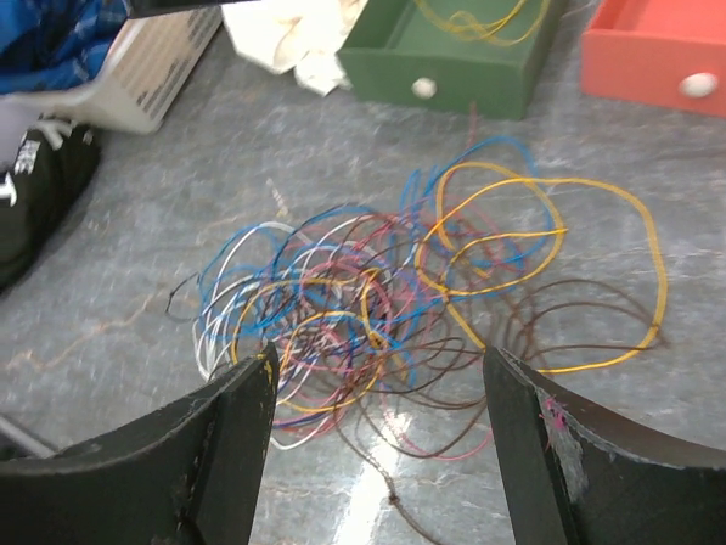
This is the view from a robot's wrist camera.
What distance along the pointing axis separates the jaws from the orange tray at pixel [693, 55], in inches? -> 10.9 in more.
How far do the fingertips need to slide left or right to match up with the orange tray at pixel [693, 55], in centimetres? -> Just about 23.2 cm to the right.
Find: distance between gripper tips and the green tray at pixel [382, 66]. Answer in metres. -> Close to 0.381 m.
